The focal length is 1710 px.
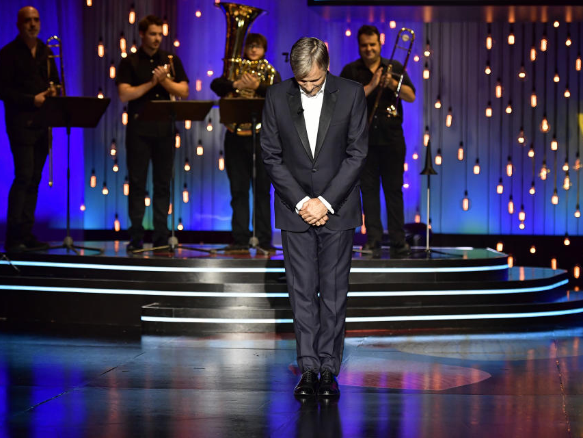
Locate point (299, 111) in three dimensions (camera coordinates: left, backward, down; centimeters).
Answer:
(-4, -742, -47)

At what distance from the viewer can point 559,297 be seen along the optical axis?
1302 cm

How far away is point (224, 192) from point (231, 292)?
809cm

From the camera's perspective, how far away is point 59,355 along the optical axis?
9.59 metres

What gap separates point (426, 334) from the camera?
11117 millimetres

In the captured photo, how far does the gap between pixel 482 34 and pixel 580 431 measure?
12949 mm

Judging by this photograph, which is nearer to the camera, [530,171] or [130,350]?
[130,350]

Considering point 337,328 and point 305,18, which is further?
point 305,18

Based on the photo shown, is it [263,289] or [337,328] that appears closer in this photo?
[337,328]

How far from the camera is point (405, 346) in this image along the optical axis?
1020 centimetres

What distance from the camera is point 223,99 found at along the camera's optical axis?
38.7 ft

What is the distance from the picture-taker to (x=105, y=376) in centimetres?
843

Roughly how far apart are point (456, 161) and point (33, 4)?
4999 mm

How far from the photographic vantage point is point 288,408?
707cm

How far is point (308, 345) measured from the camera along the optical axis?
7.55m

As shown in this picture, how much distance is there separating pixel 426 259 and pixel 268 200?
1.62m

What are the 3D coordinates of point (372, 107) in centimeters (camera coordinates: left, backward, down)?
(-60, -1281, -83)

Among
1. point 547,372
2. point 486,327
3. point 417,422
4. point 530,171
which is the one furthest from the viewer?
point 530,171

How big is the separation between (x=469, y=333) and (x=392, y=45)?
27.4 feet

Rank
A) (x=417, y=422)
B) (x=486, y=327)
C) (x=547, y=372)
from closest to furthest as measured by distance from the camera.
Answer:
1. (x=417, y=422)
2. (x=547, y=372)
3. (x=486, y=327)

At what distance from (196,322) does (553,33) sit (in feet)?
28.5

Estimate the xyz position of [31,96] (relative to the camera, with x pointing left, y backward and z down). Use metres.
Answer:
(1.98, -13.07, -0.94)

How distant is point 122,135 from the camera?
19766 millimetres
